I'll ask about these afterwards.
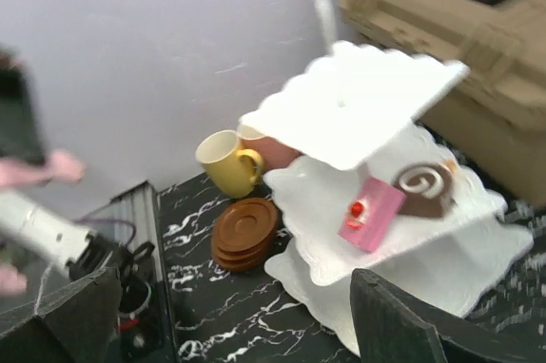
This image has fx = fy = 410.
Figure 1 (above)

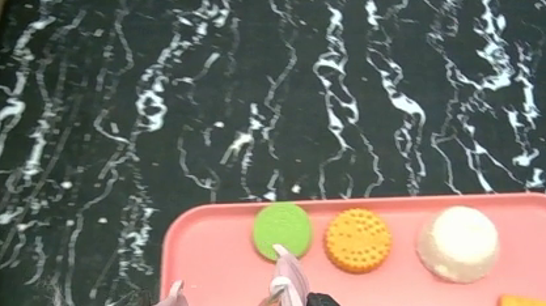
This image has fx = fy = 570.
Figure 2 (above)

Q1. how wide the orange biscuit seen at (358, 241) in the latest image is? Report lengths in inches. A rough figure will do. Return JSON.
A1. {"answer_in": 2}

